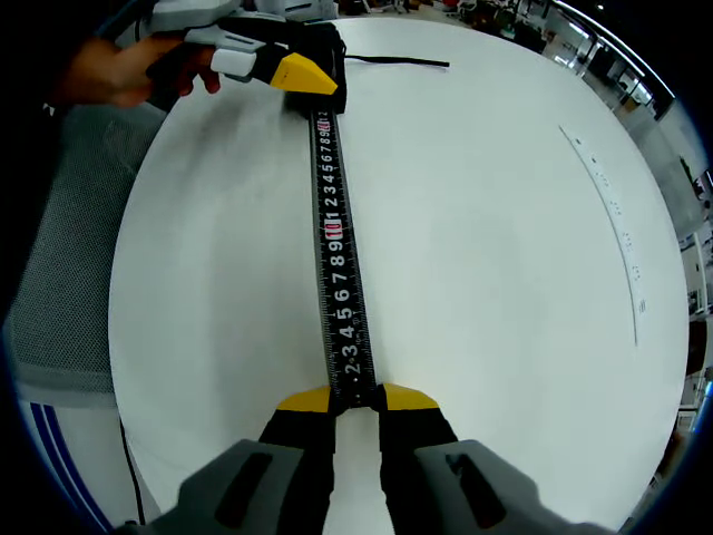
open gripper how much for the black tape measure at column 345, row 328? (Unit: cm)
Looks like 2.1 cm.

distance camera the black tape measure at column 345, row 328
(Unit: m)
That's 0.111 m.

